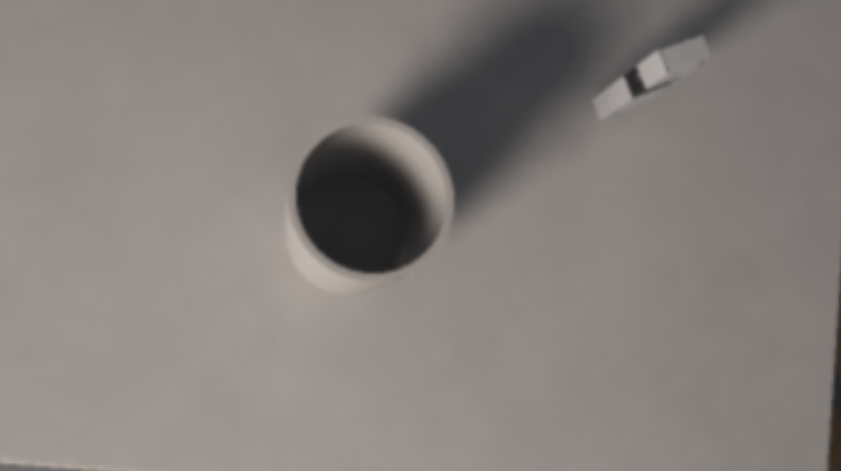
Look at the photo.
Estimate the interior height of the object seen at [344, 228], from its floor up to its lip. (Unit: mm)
about 112 mm
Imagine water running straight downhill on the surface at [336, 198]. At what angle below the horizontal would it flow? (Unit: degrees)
about 0 deg
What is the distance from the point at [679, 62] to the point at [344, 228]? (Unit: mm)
about 221 mm
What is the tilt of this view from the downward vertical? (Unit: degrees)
about 14 deg
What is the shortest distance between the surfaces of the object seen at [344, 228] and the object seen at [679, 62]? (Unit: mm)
about 149 mm
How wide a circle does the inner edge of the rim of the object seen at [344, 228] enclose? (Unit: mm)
about 75 mm
